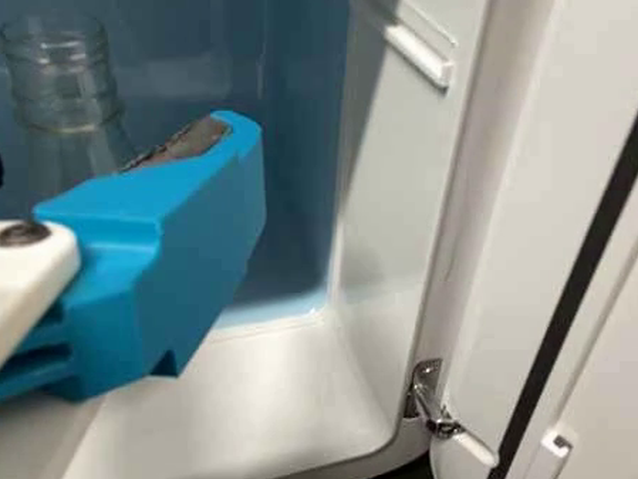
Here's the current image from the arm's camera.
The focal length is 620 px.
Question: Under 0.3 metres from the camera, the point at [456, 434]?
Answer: Yes.

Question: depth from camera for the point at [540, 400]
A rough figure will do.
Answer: 0.19 metres.

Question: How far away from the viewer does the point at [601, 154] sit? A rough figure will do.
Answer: 0.14 metres.

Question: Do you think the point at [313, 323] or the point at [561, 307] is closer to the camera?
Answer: The point at [561, 307].

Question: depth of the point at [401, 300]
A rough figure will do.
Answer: 0.22 metres.

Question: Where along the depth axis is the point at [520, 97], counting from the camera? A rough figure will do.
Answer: 0.16 metres.

